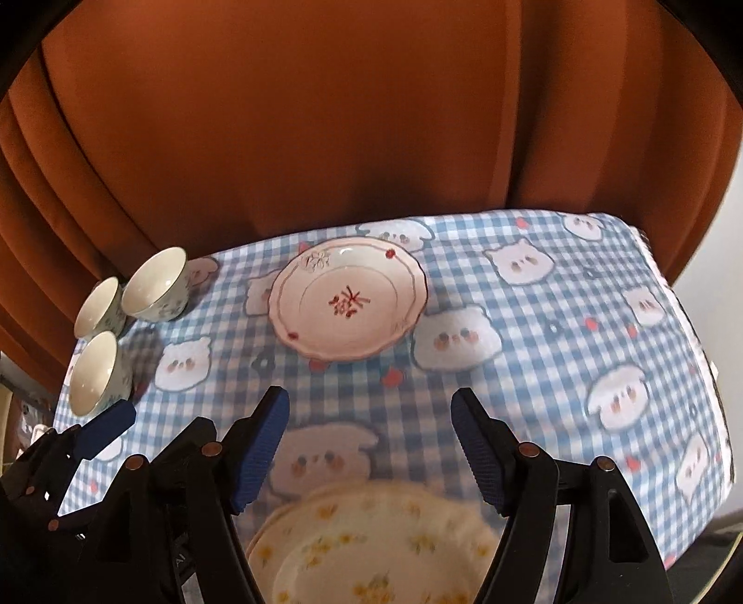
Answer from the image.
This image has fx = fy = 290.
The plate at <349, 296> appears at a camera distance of 0.336 meters.
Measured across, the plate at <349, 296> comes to 0.174 meters.
